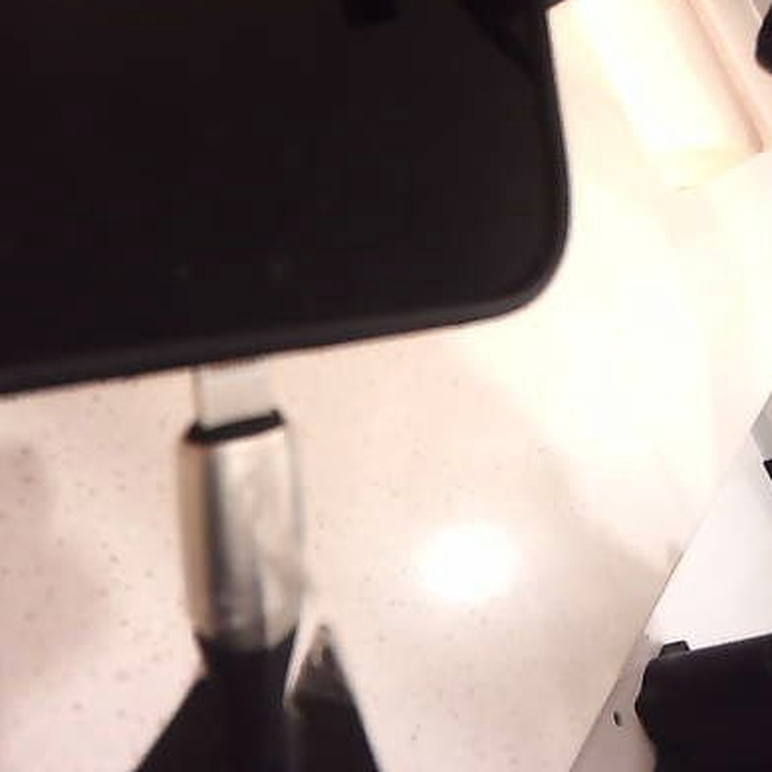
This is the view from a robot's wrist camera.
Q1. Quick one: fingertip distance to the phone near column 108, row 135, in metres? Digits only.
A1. 0.058

